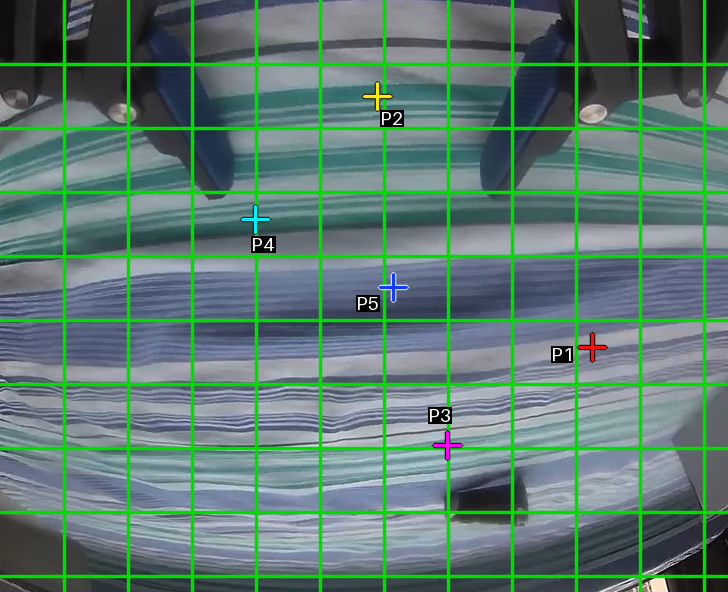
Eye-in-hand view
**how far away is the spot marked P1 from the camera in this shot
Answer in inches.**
The spot marked P1 appears at a camera distance of 7.3 inches.

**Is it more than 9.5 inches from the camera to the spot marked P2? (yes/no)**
No.

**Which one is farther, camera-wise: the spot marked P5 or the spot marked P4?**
Of the two, the spot marked P5 and the spot marked P4, the farther is the spot marked P5.

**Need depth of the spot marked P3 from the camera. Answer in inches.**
Seen from the camera, the spot marked P3 lies at a depth of 9.4 inches.

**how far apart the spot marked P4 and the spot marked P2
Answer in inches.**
In the real scene, the spot marked P4 and the spot marked P2 are separated by 2.2 inches, point to point.

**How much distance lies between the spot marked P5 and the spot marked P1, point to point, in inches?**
The segment joining the spot marked P5 and the spot marked P1 has a length of 4.7 inches.

